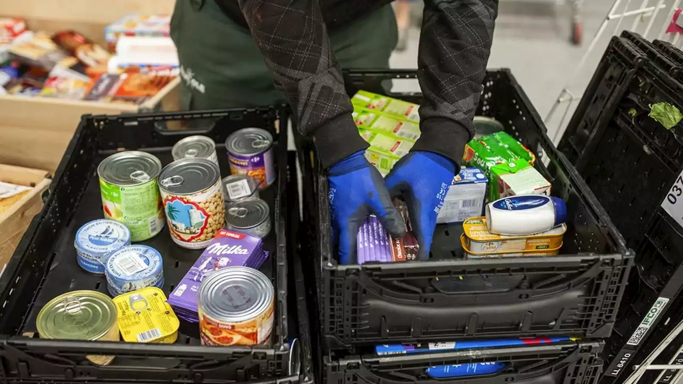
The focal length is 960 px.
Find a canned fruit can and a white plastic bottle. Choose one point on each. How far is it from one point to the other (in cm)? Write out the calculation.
Canned fruit can: pixel (192, 201), depth ≈ 133.6 cm
White plastic bottle: pixel (525, 214), depth ≈ 126.5 cm
Difference in the image plane ≈ 45.0 cm
Depth difference = 133.6 - 126.5 = 7.1 cm
Distance = sqrt(difference in the image plane^2 + depth difference^2) = sqrt(45.0^2 + 7.1^2) = 45.6 cm
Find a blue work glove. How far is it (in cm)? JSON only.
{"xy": [359, 204], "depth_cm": 128.3}
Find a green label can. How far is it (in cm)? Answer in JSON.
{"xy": [132, 192], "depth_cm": 135.9}
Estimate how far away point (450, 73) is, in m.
1.36
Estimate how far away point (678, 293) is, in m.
1.28
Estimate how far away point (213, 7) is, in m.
1.60
